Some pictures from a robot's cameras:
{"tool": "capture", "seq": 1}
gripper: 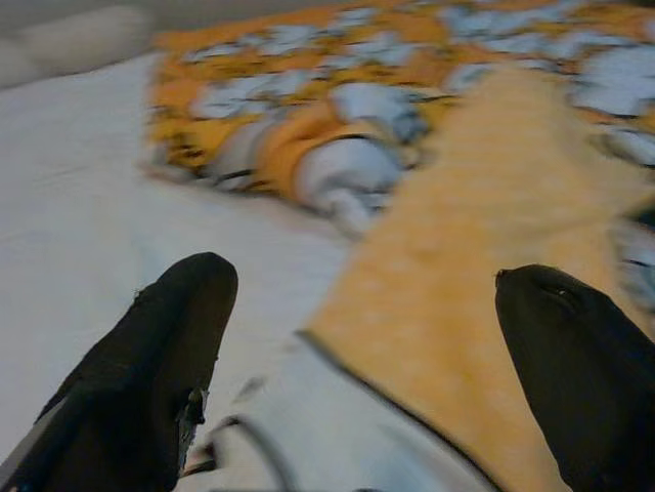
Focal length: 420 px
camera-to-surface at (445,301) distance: 268 mm
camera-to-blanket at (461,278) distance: 271 mm
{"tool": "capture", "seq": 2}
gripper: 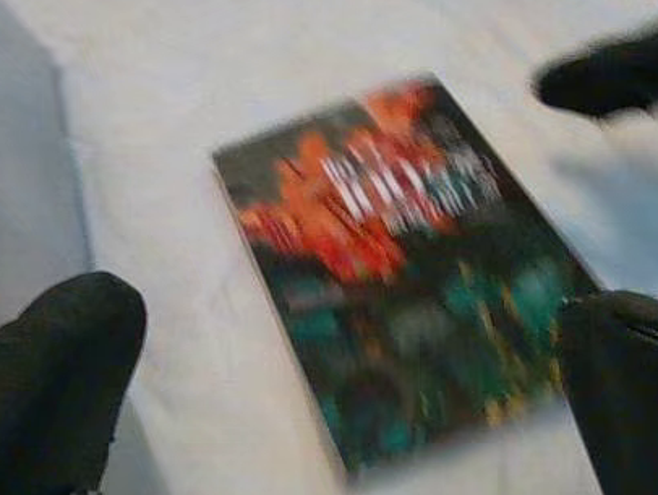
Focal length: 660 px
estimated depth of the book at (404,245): 334 mm
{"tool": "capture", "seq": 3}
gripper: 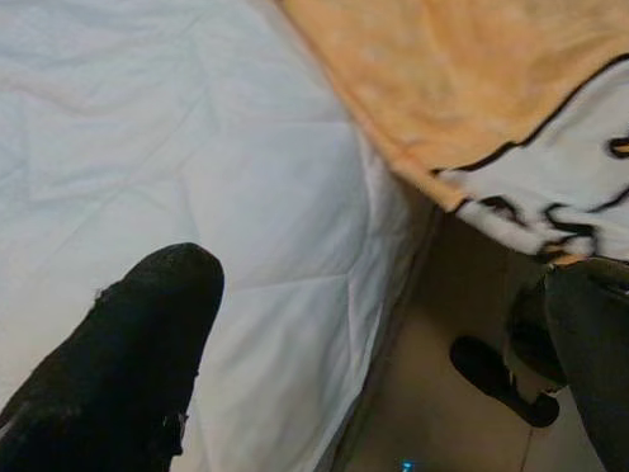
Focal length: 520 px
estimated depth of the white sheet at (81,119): 348 mm
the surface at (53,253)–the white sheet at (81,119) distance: 95 mm
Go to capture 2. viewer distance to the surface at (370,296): 318 mm
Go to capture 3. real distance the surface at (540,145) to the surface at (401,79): 103 mm
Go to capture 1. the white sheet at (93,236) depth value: 454 mm
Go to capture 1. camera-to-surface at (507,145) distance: 334 mm
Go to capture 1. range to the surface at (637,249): 286 mm
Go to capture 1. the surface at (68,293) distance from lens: 391 mm
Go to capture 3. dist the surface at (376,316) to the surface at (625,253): 165 mm
